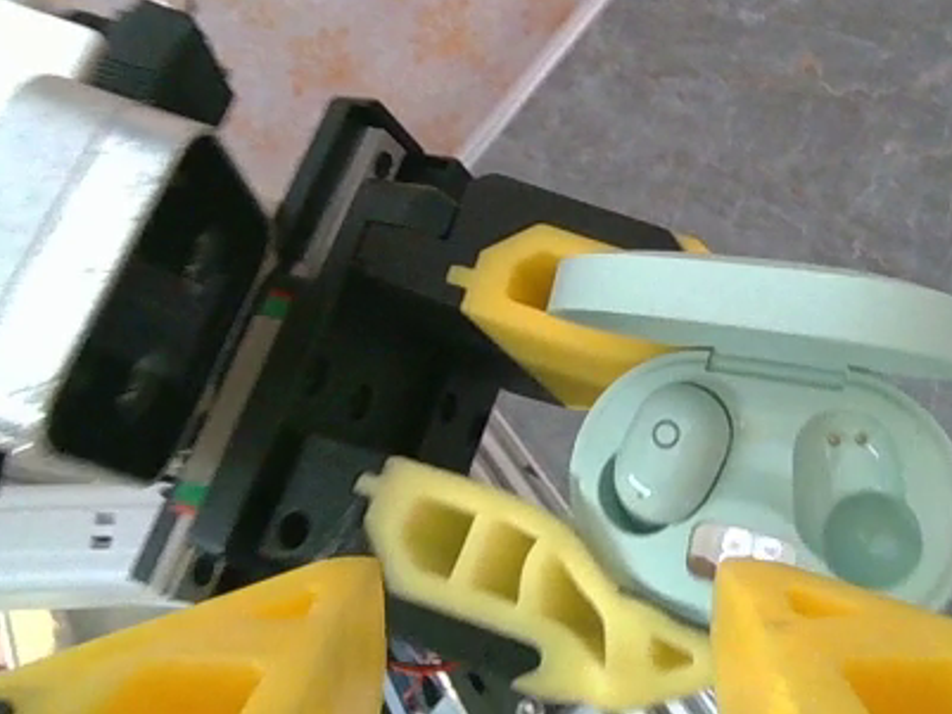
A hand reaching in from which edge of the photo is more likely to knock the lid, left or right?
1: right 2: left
1
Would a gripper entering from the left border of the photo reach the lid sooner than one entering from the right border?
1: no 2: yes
1
